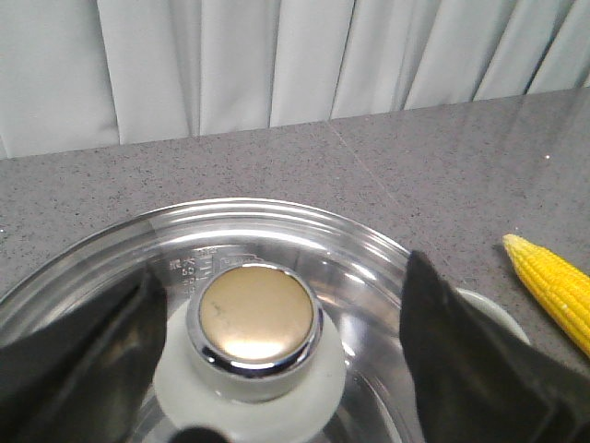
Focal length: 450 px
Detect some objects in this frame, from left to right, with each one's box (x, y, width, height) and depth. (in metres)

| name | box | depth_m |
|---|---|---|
| round metal tray | [0, 198, 423, 245] | 0.257 |
| yellow corn cob | [503, 234, 87, 123] | 0.390 |

